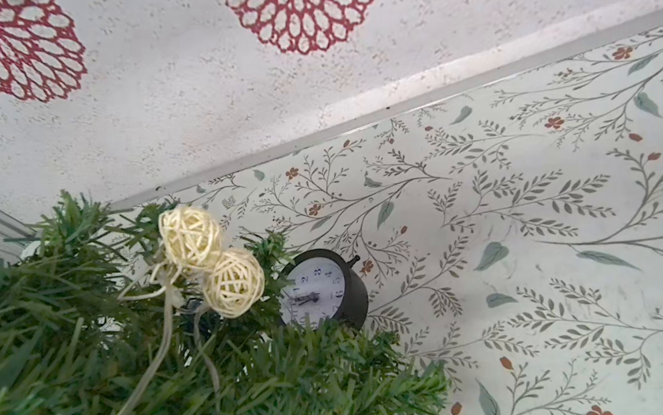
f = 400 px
depth at pixel (653, 375):
0.256 metres.
point-to-point distance pixel (452, 268)–pixel (244, 69):
0.351 metres.
Distance (pixel (224, 128), pixel (342, 73)):
0.196 metres.
sensor-to-pixel (452, 268) distance:
0.357 metres.
pixel (224, 128) depth:
0.597 metres.
